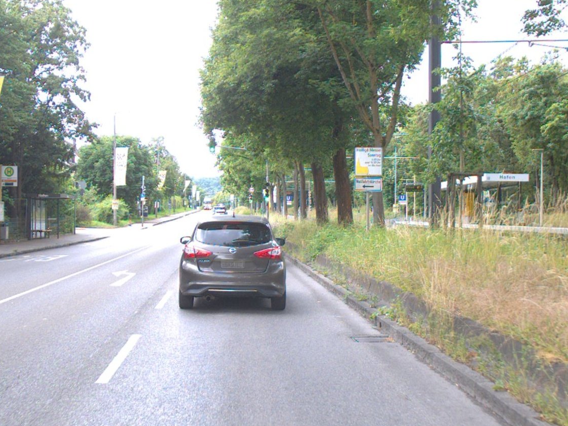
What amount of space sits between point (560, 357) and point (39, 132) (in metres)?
43.9

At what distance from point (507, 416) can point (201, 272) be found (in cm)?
687

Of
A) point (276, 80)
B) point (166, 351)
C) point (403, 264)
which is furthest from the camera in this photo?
point (276, 80)

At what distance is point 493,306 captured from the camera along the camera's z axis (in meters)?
8.72

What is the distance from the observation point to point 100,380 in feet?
24.5

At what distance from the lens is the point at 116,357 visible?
8.55 meters

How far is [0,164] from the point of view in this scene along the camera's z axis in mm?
44997

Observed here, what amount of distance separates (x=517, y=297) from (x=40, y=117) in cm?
3595

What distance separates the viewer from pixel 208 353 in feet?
30.0

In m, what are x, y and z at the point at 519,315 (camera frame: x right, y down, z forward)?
(2.26, 0.94, 7.95)

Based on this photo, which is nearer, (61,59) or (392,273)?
(392,273)

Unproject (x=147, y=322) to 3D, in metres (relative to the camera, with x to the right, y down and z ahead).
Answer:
(-1.93, 1.47, 11.47)

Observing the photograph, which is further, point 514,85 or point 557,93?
point 514,85

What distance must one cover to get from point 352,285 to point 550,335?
8.90 meters

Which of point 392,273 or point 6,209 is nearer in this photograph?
point 392,273

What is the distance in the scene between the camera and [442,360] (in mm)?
8368

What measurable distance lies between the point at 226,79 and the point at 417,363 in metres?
17.9

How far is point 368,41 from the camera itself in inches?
909

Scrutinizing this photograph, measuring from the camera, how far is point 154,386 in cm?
736

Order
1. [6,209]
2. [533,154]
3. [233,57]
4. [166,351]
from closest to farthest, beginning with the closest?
[166,351] → [233,57] → [6,209] → [533,154]

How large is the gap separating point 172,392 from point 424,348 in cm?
325

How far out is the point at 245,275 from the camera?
12507 mm

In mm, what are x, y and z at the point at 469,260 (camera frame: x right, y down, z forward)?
(2473, 600, 11035)
